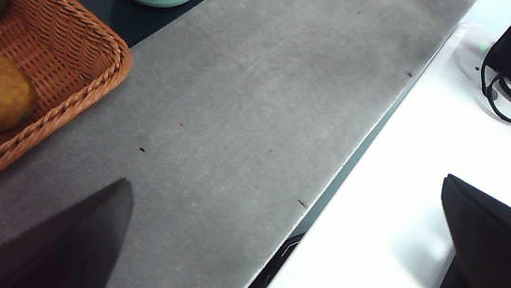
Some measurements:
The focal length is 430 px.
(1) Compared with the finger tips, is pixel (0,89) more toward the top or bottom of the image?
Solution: Top
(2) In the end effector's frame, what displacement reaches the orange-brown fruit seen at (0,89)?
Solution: Left: 23.4 cm, down: 5.3 cm, forward: 21.7 cm
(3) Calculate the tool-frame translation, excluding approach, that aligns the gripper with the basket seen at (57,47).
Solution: Left: 22.6 cm, down: 4.1 cm
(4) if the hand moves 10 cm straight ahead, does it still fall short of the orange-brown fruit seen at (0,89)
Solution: Yes
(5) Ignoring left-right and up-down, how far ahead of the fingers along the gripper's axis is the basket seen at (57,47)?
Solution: 30.0 cm
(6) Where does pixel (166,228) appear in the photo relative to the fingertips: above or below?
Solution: Below
